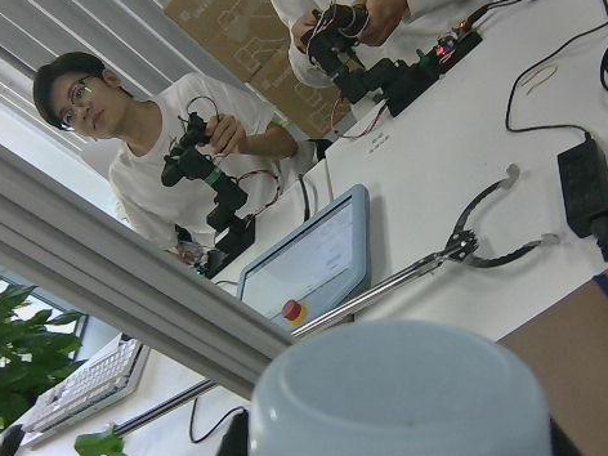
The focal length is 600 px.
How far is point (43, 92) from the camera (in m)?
1.325
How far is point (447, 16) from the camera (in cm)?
130.3
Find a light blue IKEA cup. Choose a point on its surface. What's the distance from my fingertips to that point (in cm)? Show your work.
Where the fingertips would meet: at (389, 438), depth ≈ 16.0 cm
Light blue IKEA cup: at (392, 425), depth ≈ 10.1 cm
Ahead = object depth - fingertip depth = 10.1 - 16.0 = -5.9 cm
Right of the fingertips ≈ -0.4 cm
Down from the fingertips ≈ -2.4 cm
Total distance = sqrt(ahead^2 + right^2 + down^2) = sqrt((-5.9)^2 + (-0.4)^2 + (-2.4)^2) = 6.4 cm
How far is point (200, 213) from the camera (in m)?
1.602
